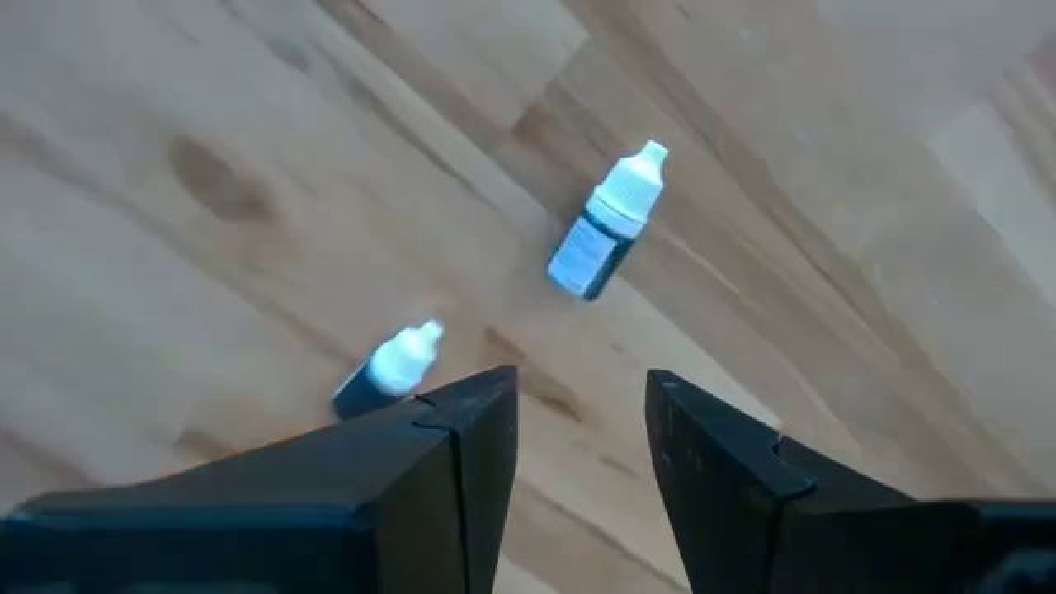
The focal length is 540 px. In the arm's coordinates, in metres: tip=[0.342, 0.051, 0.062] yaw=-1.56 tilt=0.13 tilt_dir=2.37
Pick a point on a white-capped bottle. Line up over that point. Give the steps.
White-capped bottle: at (611, 223)
Going straight down, the gripper lands at: (592, 283)
Error right in the image ≈ 0.005 m
Error up in the image ≈ 0.018 m
Image right, in the arm's axes = (cos(yaw), sin(yaw)) = (cos(-1.56), sin(-1.56)) = (0.011, -1.000)
Image up, in the arm's axes = (-sin(yaw), cos(yaw)) = (1.000, 0.011)
Move = error right × image right + error up × image up = 0.005 × (0.011, -1.000) + 0.018 × (1.000, 0.011) = (0.018, -0.005) m
Target = tip + move = (0.342, 0.051) + (0.018, -0.005) = (0.360, 0.046) m
Distance to move = √(0.018² + (-0.005)²) = 0.019 m
Already lined up (within 0.02 m)? 0.019 < 0.02, so yes
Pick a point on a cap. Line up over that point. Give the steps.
Cap: at (401, 360)
Going straight down, the gripper lands at: (592, 283)
Error right in the image ≈ -0.059 m
Error up in the image ≈ -0.029 m
Image right, in the arm's axes = (cos(yaw), sin(yaw)) = (cos(-1.56), sin(-1.56)) = (0.011, -1.000)
Image up, in the arm's axes = (-sin(yaw), cos(yaw)) = (1.000, 0.011)
Move = error right × image right + error up × image up = -0.059 × (0.011, -1.000) + (-0.029) × (1.000, 0.011) = (-0.030, 0.059) m
Target = tip + move = (0.342, 0.051) + (-0.030, 0.059) = (0.312, 0.110) m
Distance to move = √((-0.030)² + 0.059²) = 0.066 m
Already lined up (within 0.02 m)? 0.066 ≥ 0.02, so no
